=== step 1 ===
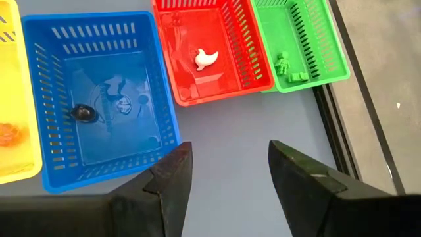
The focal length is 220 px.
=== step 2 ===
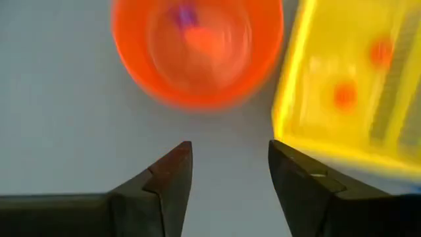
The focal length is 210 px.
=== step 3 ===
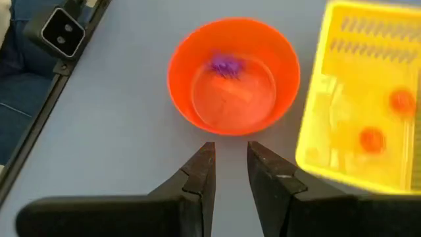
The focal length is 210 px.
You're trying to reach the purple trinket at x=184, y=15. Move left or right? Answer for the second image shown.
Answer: left
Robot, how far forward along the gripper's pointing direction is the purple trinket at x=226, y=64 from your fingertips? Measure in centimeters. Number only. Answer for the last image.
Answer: 14.6
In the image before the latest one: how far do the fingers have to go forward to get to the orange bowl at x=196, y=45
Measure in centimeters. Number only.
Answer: 10.3
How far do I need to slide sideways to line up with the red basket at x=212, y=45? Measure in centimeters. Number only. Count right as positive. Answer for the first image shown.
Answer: -0.7
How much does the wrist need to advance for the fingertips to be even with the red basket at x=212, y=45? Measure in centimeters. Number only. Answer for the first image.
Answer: 20.8
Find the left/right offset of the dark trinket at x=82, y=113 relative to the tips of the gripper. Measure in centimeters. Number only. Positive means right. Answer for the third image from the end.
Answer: -14.1
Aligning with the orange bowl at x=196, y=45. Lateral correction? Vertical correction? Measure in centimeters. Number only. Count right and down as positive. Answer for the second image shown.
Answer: (-2.1, -5.0)
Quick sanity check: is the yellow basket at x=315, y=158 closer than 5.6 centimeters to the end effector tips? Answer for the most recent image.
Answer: No.
